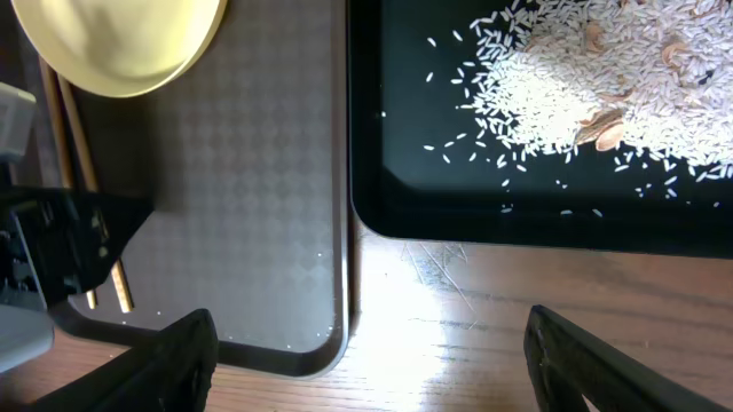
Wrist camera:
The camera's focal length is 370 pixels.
### In the direction the gripper is pointing, how far off is the black tray seen at (420, 198)?
A. 15cm
B. 6cm
C. 9cm
A

### So if I just push forward from here, do I pass within 2cm of the black tray seen at (420, 198)?
A. No
B. Yes
A

